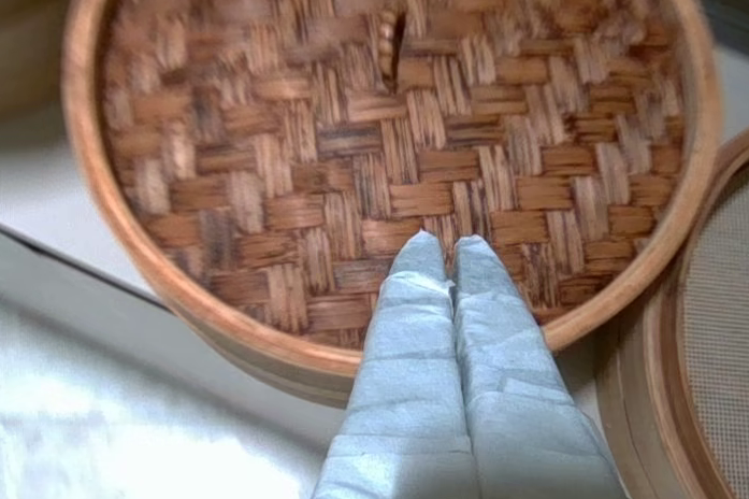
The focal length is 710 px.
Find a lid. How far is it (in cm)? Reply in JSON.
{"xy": [386, 110], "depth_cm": 28.3}
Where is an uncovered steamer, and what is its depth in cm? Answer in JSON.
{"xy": [643, 453], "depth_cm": 30.1}
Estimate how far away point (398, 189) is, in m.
0.274
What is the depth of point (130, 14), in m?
0.302
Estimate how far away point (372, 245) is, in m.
0.268
